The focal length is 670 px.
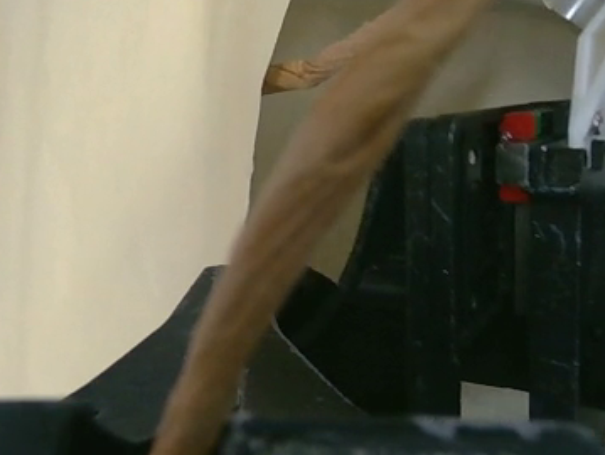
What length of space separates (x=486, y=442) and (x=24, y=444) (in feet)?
0.076

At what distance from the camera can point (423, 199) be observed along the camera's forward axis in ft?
0.454

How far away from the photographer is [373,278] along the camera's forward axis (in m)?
0.156

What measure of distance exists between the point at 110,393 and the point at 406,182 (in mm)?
82

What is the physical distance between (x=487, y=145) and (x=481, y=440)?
4.54 inches

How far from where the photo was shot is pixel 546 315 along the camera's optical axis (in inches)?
5.88

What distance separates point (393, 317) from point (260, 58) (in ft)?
0.225

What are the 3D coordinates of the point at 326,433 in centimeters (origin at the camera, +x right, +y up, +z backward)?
(0.1, -1.0, -3.4)

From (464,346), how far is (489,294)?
0.54 inches

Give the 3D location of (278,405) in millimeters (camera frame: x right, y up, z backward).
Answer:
(-3, -21, -78)

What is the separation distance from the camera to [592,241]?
0.493ft

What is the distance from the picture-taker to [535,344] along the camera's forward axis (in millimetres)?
152

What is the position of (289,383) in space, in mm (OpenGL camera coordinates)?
(-2, -20, -86)

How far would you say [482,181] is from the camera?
141mm

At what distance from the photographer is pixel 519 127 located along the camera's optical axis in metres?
0.145

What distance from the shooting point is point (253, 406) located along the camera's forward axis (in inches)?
3.04

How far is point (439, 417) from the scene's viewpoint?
0.147m
